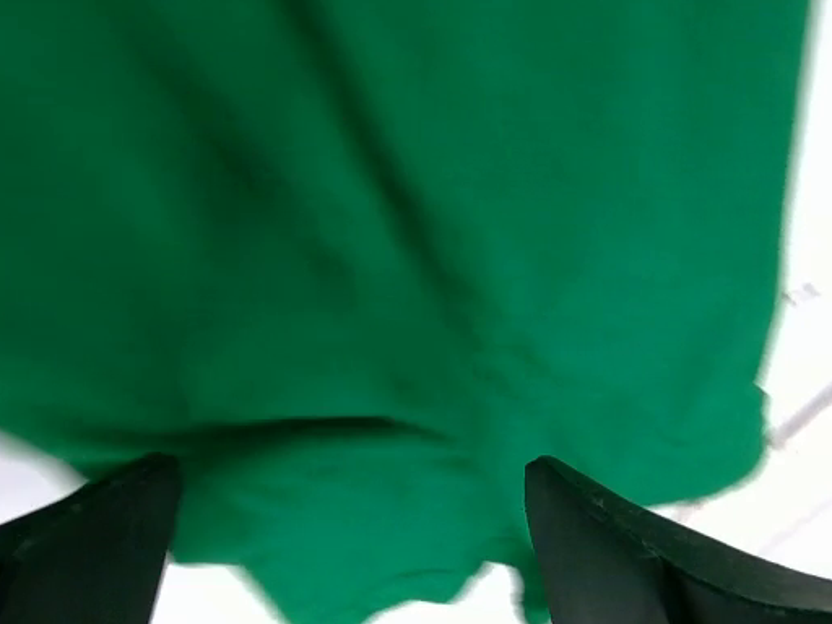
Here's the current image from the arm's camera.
What is the distance that the fingertips are from the green cloth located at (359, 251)? Round it. Reply in plain English.
About 5 cm.
